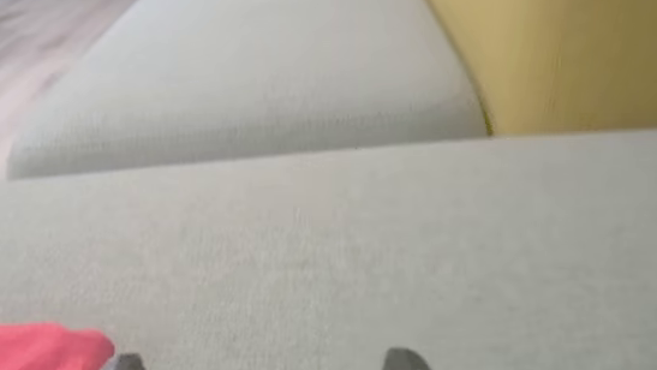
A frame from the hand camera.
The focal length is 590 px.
### distance from the spot at (x=168, y=133) to the spot at (x=495, y=270), in mm? A rough figure will do.
444 mm

### Camera-wise, the spot at (x=587, y=233) or the spot at (x=168, y=133), which is closer?
Closer: the spot at (x=587, y=233)

### The spot at (x=614, y=15) — depth, in mm? A rough figure will do.
It's roughly 562 mm from the lens.

### Say the depth of the spot at (x=66, y=338). Measure in mm. A rough figure will do.
It's about 246 mm away.

